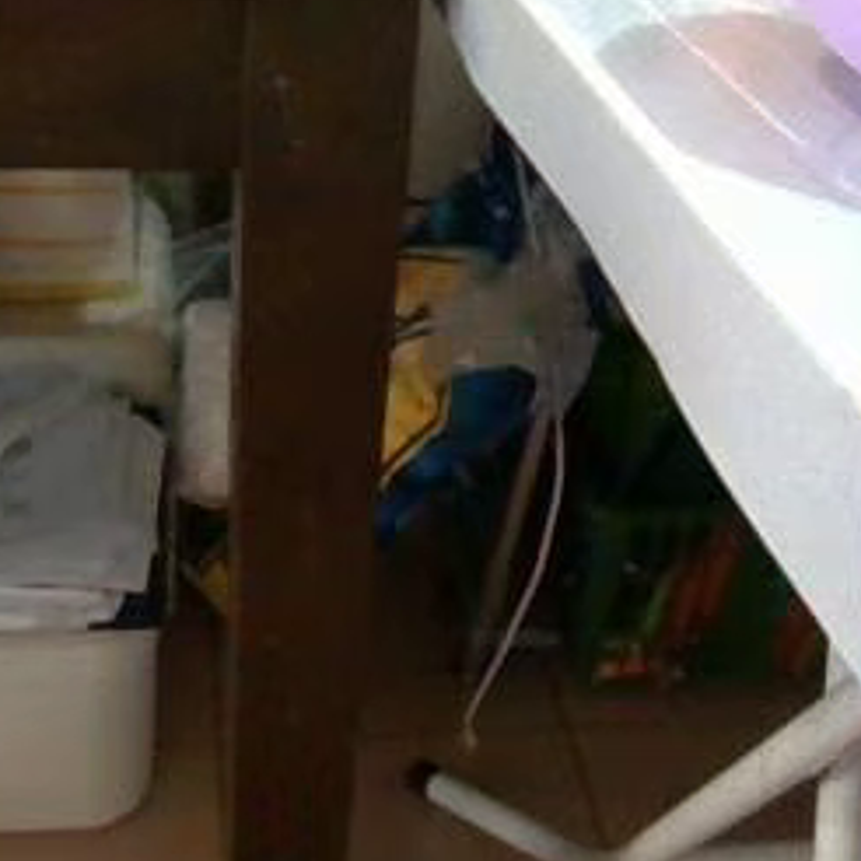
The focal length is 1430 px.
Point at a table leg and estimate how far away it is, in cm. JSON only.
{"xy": [323, 50], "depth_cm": 49.4}
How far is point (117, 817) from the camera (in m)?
1.00
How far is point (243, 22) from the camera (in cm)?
48.5
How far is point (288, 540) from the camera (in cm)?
62.3
